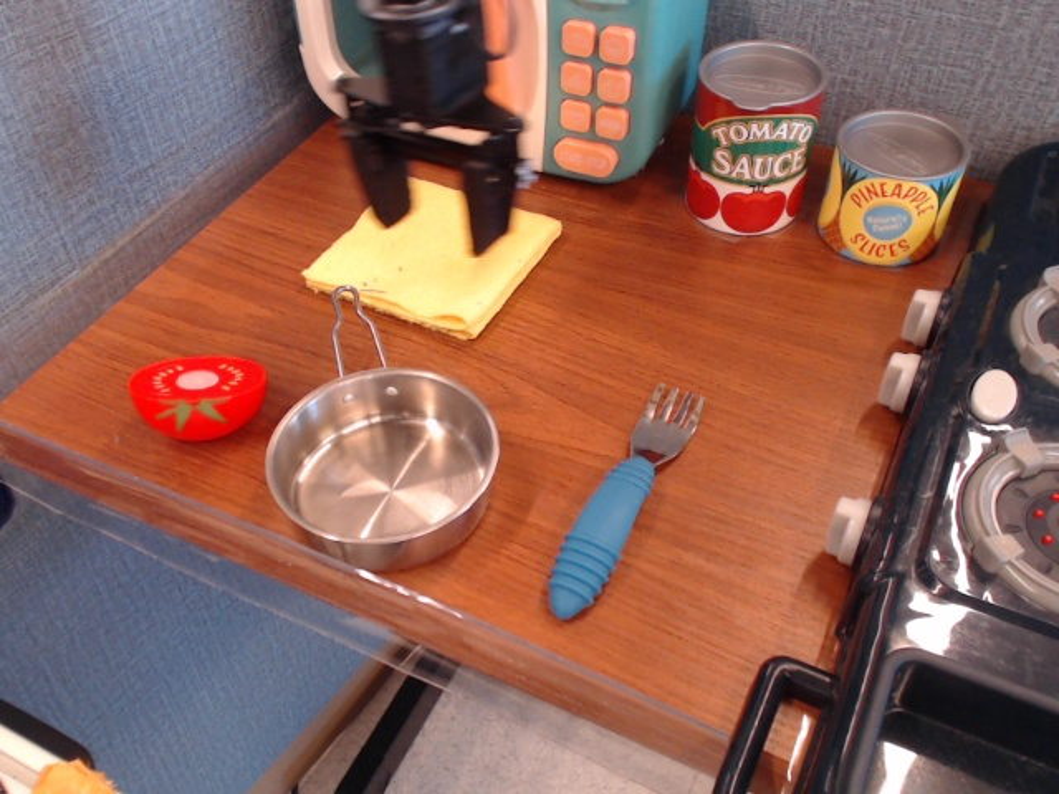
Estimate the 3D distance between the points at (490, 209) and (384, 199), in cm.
6.7
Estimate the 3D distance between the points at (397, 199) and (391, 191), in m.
0.007
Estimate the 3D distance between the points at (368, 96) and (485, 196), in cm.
7.2
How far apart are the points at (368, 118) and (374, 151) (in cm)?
1.5
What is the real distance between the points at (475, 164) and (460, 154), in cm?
1.7
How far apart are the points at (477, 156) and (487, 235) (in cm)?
3.8
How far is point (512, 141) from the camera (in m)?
0.426
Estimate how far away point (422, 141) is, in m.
0.454
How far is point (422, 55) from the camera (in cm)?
41.2
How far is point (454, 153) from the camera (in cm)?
44.4
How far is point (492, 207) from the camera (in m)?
0.442
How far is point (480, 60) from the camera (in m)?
0.443
